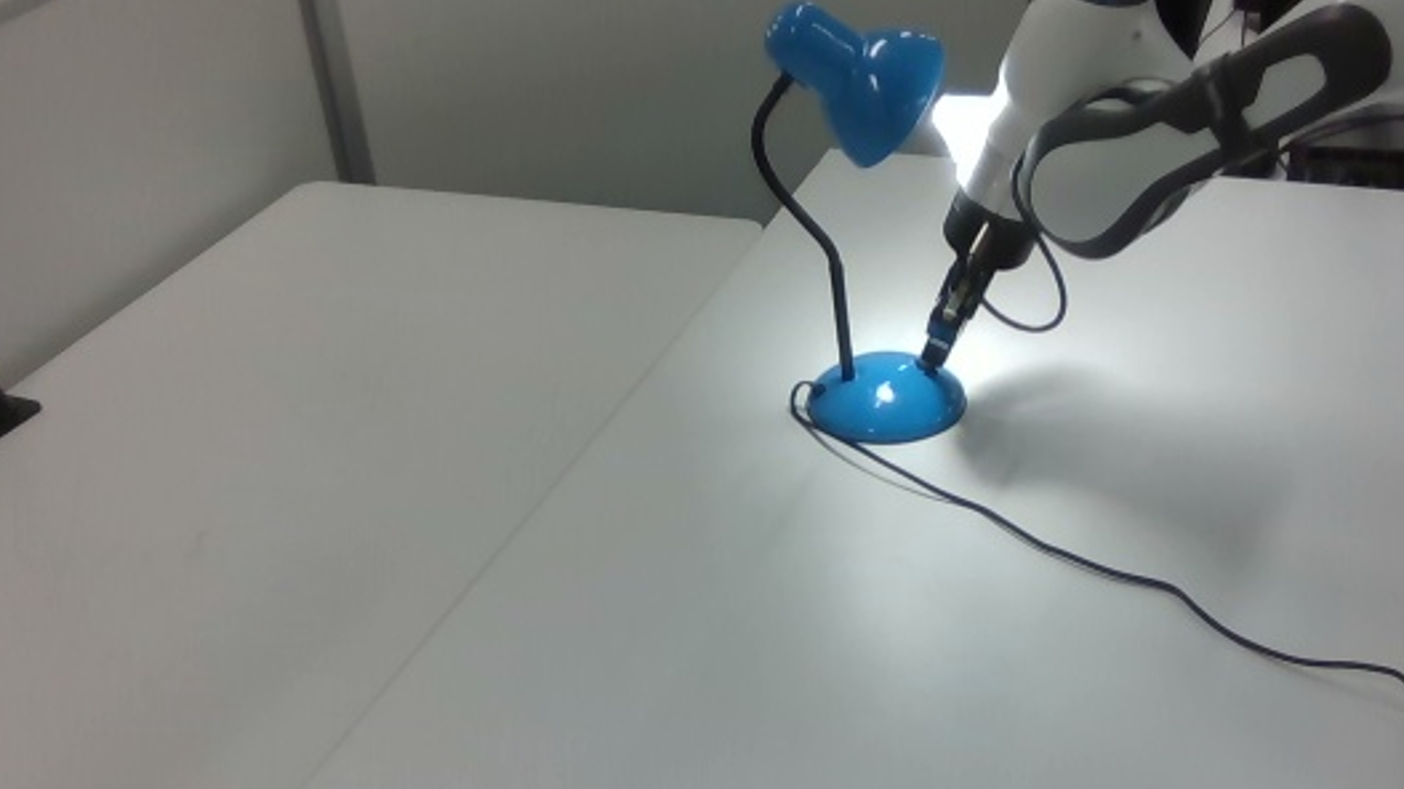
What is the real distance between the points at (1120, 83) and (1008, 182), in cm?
11.0
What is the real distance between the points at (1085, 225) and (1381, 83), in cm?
20.1
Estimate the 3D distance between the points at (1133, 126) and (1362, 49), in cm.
14.7
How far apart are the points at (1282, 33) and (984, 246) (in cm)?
32.3
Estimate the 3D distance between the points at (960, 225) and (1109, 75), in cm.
17.2
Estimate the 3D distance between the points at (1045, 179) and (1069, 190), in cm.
2.0
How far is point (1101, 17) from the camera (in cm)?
111.9
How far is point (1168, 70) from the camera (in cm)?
113.2
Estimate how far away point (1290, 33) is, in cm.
98.2
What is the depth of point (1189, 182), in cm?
105.5
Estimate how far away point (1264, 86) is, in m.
1.001
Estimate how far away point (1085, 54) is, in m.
1.136
